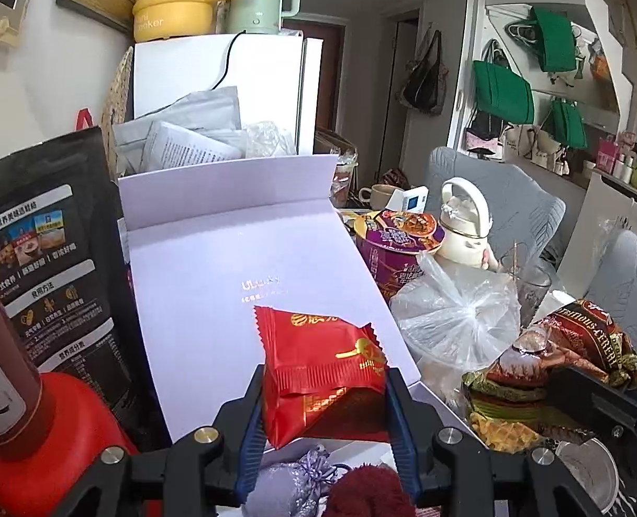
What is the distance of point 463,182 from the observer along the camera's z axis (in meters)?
0.43

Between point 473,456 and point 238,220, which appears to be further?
point 238,220

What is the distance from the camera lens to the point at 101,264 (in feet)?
0.62

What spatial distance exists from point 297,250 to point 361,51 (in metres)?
3.46

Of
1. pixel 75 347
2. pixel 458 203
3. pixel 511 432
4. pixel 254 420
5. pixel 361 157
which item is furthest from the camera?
pixel 361 157

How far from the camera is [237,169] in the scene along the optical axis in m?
0.29

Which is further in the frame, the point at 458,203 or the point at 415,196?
the point at 415,196

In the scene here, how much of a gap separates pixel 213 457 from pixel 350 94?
12.259ft

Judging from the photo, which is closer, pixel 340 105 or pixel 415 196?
pixel 415 196

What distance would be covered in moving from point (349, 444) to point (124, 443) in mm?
204

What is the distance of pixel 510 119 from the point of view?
5.037 feet

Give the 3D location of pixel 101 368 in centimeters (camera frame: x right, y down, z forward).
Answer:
(-16.7, 7.9, 19.4)

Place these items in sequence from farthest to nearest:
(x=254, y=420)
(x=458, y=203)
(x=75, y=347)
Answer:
1. (x=458, y=203)
2. (x=75, y=347)
3. (x=254, y=420)

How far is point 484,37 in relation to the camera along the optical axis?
141.4 centimetres

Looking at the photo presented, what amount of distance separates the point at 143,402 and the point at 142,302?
9.6 centimetres

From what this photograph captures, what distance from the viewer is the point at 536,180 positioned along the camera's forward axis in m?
1.85

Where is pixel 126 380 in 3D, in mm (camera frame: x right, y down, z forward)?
(-161, 98, 220)

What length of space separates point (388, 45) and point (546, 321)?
3287 millimetres

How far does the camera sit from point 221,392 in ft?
0.72

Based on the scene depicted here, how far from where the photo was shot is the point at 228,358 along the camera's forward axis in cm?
23.6

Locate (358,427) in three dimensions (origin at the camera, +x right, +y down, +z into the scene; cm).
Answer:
(1.3, 5.6, 9.5)

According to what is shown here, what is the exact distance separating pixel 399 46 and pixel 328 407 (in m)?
3.21

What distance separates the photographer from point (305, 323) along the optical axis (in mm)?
104
